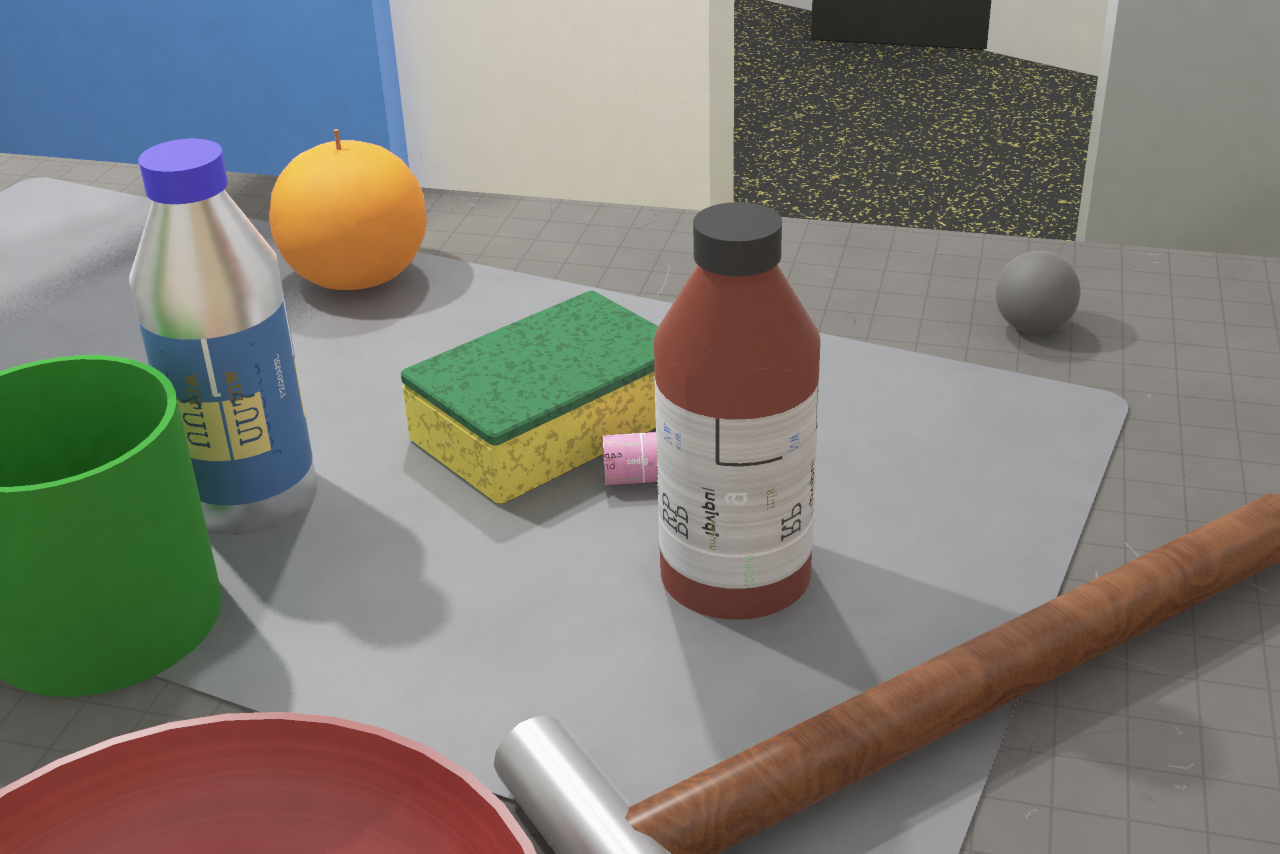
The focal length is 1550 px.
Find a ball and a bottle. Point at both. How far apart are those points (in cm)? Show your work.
Ball: at (1037, 292), depth ≈ 72.6 cm
Bottle: at (222, 341), depth ≈ 58.4 cm
Gap across the image ≈ 34.6 cm
Depth gap = 72.6 - 58.4 = 14.2 cm
Total distance = √(gap across the image² + depth gap²) = √(34.6² + 14.2²) = 37.4 cm
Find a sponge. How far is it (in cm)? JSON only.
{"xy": [535, 395], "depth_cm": 64.7}
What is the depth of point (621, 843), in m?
0.456
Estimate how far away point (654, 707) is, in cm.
54.1
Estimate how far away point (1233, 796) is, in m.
0.501
